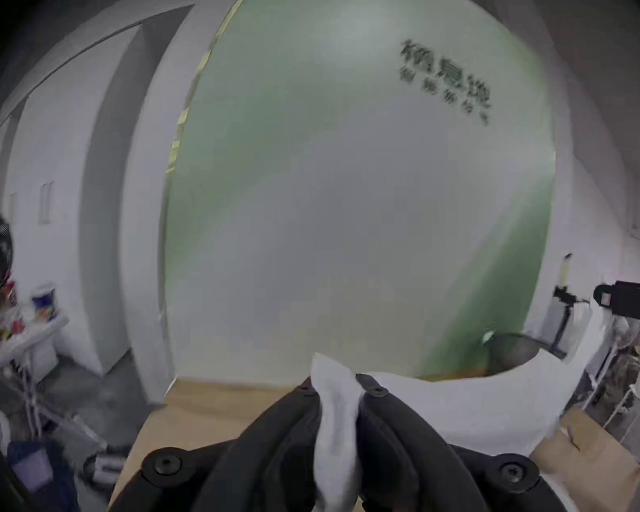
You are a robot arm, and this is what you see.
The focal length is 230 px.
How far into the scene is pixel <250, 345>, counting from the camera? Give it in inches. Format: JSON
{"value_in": 17.8}
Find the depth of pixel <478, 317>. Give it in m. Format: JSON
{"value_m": 0.550}
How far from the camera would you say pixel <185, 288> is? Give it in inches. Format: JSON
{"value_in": 16.1}
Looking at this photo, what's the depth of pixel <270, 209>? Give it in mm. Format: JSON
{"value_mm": 416}
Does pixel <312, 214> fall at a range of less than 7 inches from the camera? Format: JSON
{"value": false}
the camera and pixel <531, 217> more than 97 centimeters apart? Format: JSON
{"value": false}
